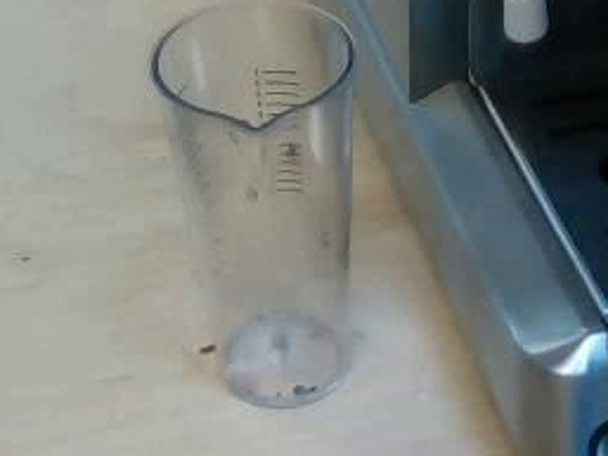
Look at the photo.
Prompt: Camera-to-espresso machine at (512, 291) range? Measure in centimeters.
Response: 39.0 centimeters

Prompt: Please report the distance between the lens and pixel (218, 119). Measure in centimeters.
Response: 35.5 centimeters

Prompt: Which has the lower depth value, pixel (150, 246) or pixel (192, 145)?
Response: pixel (192, 145)

